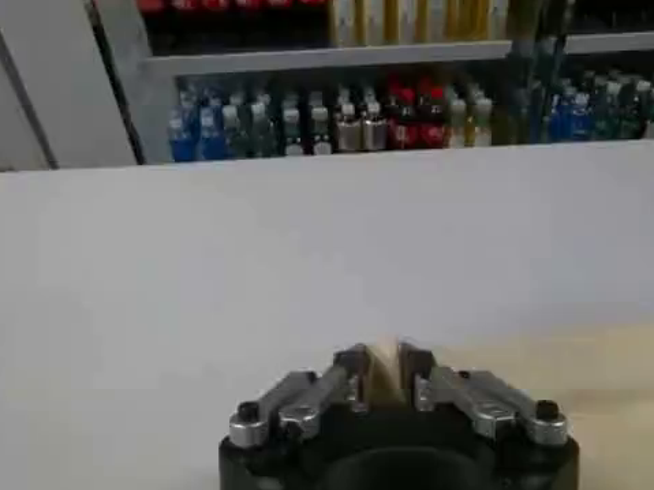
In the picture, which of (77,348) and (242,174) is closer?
(77,348)

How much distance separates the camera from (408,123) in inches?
44.72

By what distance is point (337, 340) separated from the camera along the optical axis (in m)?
0.229

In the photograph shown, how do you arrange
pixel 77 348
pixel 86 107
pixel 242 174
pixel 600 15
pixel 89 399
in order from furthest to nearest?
pixel 86 107
pixel 600 15
pixel 242 174
pixel 77 348
pixel 89 399

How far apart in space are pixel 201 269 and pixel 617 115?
4.278 feet

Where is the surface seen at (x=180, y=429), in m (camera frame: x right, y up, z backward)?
(-0.063, -0.079, -0.196)

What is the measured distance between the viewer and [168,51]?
1.059 meters

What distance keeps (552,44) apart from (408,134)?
0.383m

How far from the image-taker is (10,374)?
22.7 cm

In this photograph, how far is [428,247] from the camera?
0.284m

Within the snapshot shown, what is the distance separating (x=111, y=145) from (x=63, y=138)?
0.175m

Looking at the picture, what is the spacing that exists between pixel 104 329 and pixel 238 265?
80 mm

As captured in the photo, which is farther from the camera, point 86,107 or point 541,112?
point 86,107

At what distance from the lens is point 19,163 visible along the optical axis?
1.898m

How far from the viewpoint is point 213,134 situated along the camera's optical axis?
1.139 meters

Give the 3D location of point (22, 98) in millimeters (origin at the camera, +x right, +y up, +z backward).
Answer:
(-1125, 540, -1745)

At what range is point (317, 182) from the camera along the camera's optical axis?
1.169 feet

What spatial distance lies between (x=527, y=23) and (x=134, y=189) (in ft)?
3.318

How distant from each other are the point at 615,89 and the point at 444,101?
1.493 ft

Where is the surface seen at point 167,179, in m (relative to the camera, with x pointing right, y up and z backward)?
(-0.129, 0.053, -0.376)

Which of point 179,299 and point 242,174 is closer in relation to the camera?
point 179,299

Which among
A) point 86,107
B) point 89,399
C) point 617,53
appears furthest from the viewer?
point 86,107

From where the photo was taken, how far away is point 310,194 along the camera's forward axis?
1.122 feet
